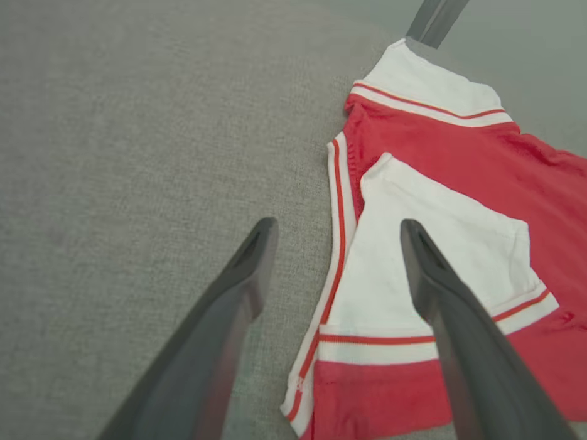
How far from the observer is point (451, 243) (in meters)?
0.192

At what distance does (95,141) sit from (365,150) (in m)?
0.165

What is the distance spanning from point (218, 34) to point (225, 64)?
0.041 m

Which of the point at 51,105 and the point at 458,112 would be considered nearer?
the point at 51,105

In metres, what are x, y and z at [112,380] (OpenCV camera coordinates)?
(-0.078, 0.069, 0.140)

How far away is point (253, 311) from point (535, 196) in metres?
0.268

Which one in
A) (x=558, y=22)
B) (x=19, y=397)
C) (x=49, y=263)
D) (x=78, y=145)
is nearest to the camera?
(x=19, y=397)

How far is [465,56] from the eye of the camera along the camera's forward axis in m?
0.624

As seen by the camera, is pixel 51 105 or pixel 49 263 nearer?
pixel 49 263

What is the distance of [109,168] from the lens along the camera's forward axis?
0.180 m

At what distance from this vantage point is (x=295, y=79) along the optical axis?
24.6 cm

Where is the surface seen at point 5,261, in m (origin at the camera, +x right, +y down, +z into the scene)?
(-0.132, 0.019, 0.151)

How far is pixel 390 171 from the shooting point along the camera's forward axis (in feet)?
0.673

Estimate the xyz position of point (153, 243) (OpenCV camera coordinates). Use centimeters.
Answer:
(-7.1, 1.2, 16.6)

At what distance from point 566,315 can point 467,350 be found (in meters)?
0.192

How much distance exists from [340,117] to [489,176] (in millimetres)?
132

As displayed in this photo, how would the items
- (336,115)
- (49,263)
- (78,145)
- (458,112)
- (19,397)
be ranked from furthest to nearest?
1. (458,112)
2. (336,115)
3. (78,145)
4. (49,263)
5. (19,397)

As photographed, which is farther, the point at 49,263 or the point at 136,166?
the point at 136,166

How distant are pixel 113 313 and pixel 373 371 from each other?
12.7 cm

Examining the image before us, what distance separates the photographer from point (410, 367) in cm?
15.5

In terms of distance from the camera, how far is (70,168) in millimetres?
176

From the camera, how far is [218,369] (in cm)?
6.6

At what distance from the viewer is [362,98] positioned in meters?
0.236
